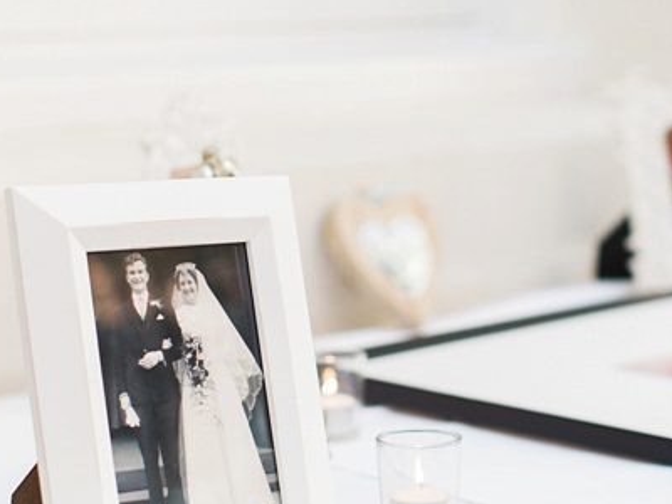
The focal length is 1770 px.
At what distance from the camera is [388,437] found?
1.21 metres

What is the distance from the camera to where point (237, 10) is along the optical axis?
2125 mm

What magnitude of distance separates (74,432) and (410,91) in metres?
1.20

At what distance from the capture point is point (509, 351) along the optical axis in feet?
5.49

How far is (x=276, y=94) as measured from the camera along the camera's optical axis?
6.62 feet

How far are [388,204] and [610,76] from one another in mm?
607

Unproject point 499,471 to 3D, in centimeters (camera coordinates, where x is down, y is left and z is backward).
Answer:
(17, -13, -135)

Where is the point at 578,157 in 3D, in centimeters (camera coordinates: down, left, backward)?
(-12, -30, -219)

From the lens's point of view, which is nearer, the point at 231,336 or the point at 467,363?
the point at 231,336

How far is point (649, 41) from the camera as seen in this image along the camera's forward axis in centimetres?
240

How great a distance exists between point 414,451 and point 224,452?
0.53 feet

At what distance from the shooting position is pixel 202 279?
1099mm

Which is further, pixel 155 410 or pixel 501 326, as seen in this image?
pixel 501 326

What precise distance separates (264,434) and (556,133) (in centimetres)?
115

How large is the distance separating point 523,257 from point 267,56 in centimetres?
39

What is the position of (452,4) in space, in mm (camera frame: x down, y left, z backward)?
(-331, -156, -2351)

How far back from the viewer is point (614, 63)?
7.90ft

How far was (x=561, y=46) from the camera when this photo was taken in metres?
2.36

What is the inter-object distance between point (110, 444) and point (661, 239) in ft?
3.66

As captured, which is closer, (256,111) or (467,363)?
(467,363)

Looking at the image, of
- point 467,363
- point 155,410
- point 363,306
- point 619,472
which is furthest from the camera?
point 363,306

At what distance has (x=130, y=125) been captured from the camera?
191 centimetres

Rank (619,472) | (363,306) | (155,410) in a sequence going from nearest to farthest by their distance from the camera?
(155,410), (619,472), (363,306)
